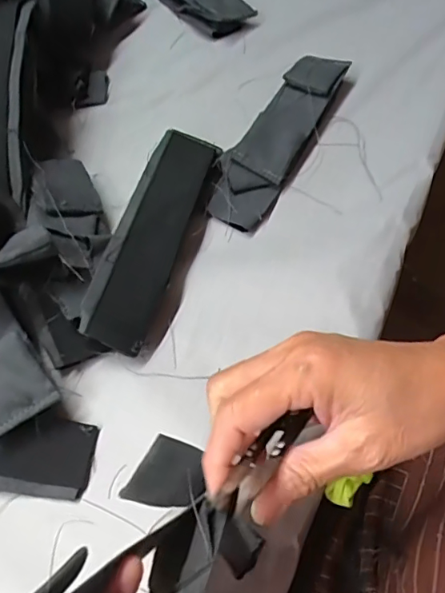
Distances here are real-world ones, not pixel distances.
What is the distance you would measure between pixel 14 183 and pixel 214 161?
0.148m

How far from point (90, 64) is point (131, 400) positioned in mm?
312

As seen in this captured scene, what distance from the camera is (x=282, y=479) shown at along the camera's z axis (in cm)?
21.8

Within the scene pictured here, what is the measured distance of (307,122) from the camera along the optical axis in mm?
417

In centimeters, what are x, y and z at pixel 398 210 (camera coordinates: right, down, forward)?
(13.6, -6.6, 39.4)

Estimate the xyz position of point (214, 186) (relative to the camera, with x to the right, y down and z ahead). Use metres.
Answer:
(-0.006, -0.084, 0.393)

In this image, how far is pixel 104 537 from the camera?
0.288m

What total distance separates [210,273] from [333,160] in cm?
14.8

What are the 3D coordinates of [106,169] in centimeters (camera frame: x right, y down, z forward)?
(-9.4, -10.2, 41.3)

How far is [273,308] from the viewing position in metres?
0.352

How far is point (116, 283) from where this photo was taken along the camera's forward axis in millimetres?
335

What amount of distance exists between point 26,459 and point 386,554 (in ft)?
0.760

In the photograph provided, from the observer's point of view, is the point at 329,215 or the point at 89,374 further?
the point at 329,215

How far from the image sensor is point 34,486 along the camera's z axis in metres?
0.297

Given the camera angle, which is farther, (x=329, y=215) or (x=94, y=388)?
(x=329, y=215)

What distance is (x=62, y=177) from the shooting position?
36.7cm

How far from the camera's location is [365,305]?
359 millimetres

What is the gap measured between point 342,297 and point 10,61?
0.948ft

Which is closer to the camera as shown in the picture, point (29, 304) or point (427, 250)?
point (29, 304)

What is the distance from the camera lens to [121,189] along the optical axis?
40.0cm

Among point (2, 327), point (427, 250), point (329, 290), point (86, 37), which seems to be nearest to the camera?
point (2, 327)

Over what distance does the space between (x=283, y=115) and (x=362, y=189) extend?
0.294 feet

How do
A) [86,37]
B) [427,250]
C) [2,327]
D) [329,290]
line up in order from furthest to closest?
[427,250] → [86,37] → [329,290] → [2,327]
